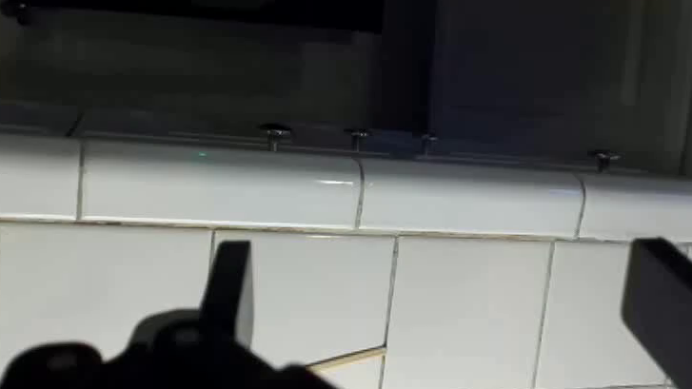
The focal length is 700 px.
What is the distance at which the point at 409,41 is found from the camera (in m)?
0.873

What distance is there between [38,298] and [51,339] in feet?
0.078

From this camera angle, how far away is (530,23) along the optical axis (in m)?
0.801

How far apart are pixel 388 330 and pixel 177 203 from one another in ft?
0.492

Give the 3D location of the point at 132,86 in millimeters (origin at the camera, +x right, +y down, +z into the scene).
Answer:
(-244, -124, 784)

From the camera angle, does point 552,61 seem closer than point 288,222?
No

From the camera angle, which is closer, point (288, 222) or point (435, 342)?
point (288, 222)

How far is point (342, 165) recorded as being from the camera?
0.407 m

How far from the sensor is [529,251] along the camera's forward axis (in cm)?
45.0

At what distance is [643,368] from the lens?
495 millimetres

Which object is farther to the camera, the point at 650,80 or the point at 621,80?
the point at 621,80

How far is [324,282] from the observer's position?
0.408m

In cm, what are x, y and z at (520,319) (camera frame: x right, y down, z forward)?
(11.1, 8.0, 45.5)

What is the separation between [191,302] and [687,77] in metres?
0.586

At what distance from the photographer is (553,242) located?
455 mm

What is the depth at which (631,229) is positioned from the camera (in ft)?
1.548

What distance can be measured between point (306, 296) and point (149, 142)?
125 mm

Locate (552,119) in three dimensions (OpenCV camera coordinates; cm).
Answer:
(24.1, -8.8, 83.0)

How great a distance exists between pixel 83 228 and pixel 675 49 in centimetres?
64.0

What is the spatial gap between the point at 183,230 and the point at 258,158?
0.190 ft

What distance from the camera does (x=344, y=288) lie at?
1.354 feet

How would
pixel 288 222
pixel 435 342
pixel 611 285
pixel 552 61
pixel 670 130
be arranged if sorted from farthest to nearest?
pixel 552 61 > pixel 670 130 > pixel 611 285 > pixel 435 342 > pixel 288 222

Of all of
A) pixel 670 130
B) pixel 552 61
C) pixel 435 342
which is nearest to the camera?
pixel 435 342
